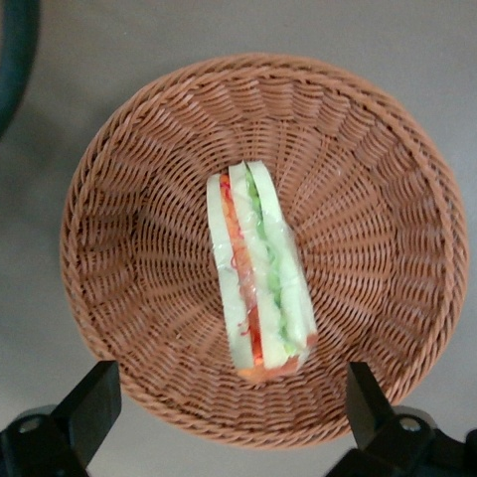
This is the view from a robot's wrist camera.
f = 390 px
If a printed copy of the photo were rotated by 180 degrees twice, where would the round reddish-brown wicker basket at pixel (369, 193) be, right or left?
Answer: Right
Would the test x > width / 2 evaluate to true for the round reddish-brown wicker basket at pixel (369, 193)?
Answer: Yes
